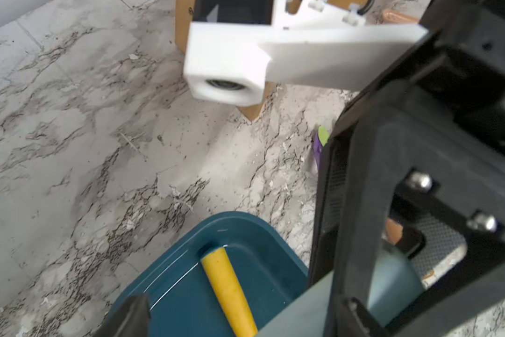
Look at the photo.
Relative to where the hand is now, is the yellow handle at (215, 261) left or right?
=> left
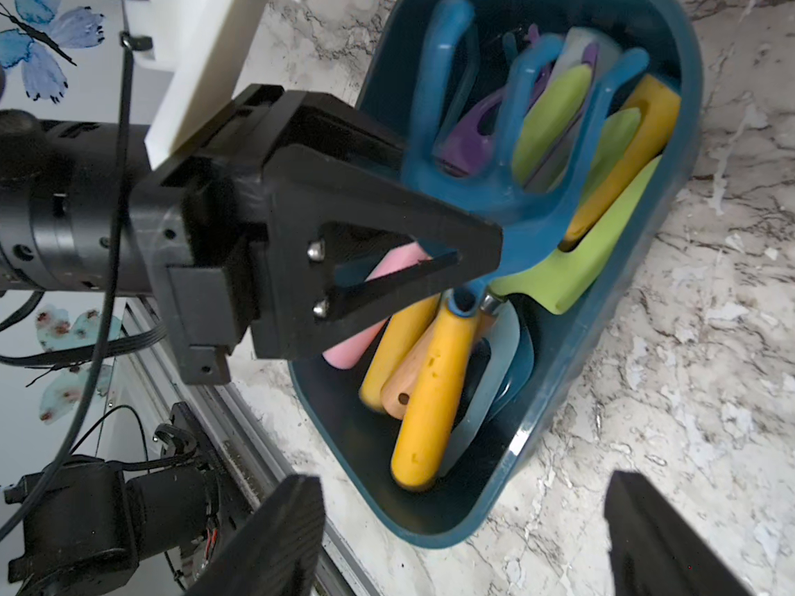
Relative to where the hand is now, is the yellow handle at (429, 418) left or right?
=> left
